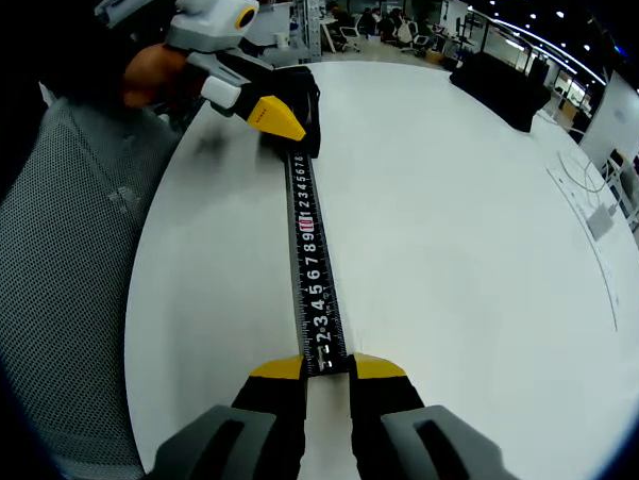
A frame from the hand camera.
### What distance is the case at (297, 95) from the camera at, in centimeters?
approx. 17.1 centimeters

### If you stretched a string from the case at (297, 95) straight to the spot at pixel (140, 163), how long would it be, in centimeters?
approx. 21.9 centimeters

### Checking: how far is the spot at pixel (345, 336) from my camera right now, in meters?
approx. 0.129 meters

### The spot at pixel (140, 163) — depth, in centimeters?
approx. 21.5 centimeters

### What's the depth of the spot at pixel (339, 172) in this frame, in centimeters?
approx. 20.3 centimeters

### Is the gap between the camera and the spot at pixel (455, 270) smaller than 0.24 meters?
yes

